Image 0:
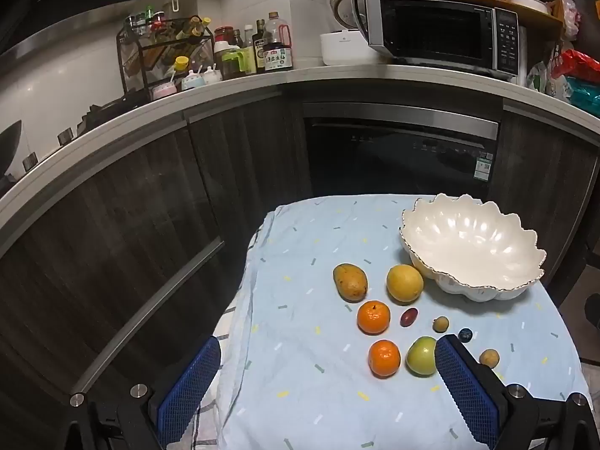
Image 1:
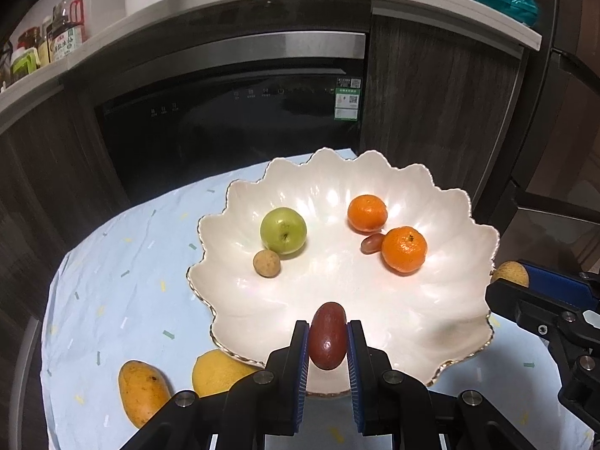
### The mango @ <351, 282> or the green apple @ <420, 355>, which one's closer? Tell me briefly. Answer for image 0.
The green apple, by the look of it.

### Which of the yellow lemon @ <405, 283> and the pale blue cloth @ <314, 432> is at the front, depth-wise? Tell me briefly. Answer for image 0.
The pale blue cloth is closer.

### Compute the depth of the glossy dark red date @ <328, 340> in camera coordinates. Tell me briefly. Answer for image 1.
The camera is 10.8 centimetres from the glossy dark red date @ <328, 340>.

